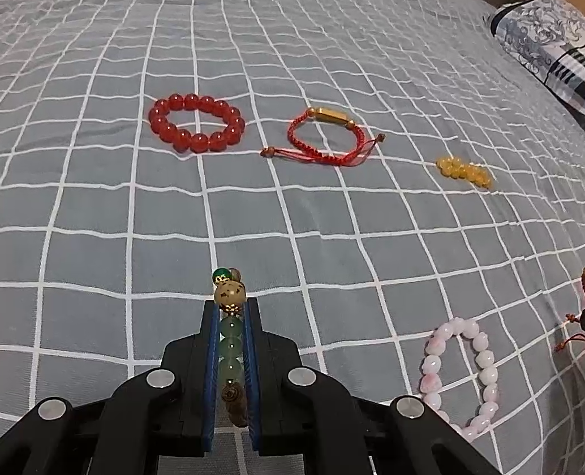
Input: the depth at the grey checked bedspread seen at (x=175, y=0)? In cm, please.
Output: Approximately 45.5 cm
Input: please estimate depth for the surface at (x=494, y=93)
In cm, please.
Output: Approximately 49.6 cm
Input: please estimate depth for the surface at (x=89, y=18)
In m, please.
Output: Approximately 0.366 m
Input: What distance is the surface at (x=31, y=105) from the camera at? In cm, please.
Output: Approximately 22.2 cm
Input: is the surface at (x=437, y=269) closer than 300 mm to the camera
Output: Yes
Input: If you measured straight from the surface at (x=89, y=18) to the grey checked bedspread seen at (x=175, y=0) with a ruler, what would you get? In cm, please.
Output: Approximately 15.4 cm
